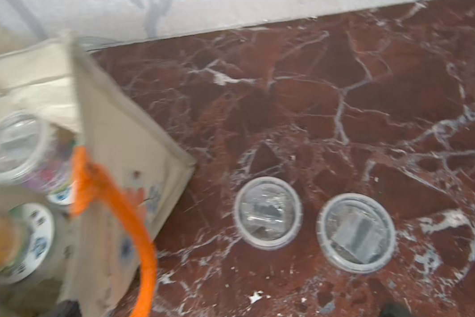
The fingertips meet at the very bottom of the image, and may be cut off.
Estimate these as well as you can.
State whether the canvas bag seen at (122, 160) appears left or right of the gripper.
Left
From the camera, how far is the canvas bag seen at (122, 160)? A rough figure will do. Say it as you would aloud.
Twenty-four centimetres
